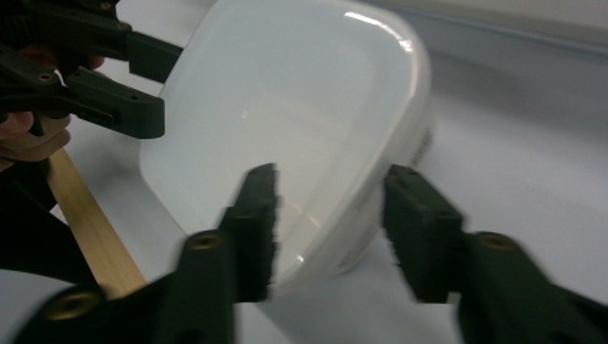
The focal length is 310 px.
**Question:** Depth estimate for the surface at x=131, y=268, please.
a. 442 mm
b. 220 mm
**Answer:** b

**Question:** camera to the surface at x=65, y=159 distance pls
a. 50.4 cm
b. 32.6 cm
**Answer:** b

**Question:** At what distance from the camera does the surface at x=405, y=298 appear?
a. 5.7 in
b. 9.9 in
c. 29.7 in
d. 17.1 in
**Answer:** a

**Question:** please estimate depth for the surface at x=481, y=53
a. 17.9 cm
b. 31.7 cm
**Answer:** a

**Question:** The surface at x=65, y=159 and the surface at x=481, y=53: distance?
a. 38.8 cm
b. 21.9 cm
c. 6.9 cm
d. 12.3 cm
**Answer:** a

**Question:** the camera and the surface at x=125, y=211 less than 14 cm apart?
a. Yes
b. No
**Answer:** b

